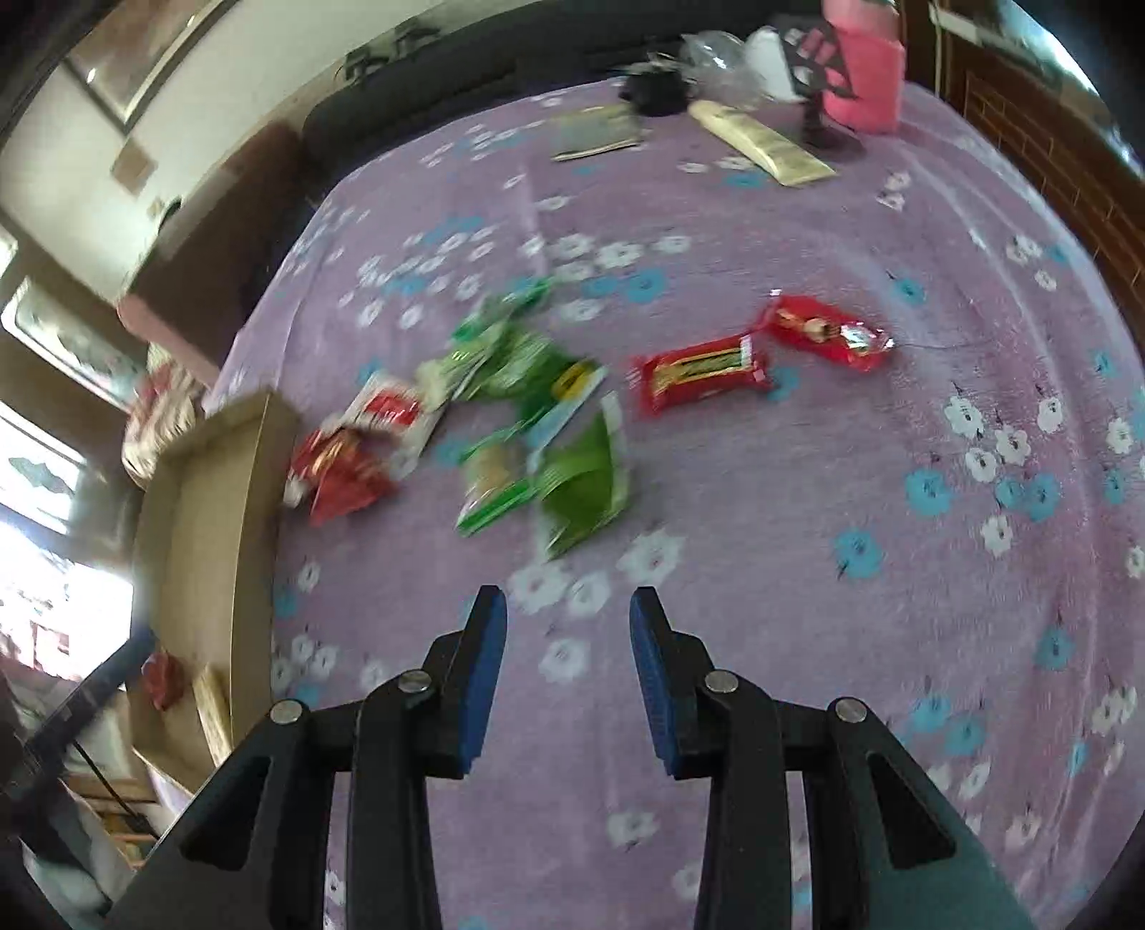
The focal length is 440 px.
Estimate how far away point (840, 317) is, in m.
0.17
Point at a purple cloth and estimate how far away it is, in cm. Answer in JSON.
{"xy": [920, 537], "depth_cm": 14.0}
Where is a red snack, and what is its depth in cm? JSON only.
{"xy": [809, 324], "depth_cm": 17.3}
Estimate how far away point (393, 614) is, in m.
0.20
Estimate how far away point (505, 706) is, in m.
0.17
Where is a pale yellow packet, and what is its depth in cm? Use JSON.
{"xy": [793, 166], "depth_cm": 22.1}
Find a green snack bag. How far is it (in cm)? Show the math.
Position in the image: (582, 479)
Endpoints: (533, 481), (626, 469)
Apparent span = √((626 - 533)² + (481 - 469)²) = 94 px
Actual span ≈ 3.8 cm
Distance = focal length · actual span / apparent span = 440 · 3.8 / 94 = 17.8 cm
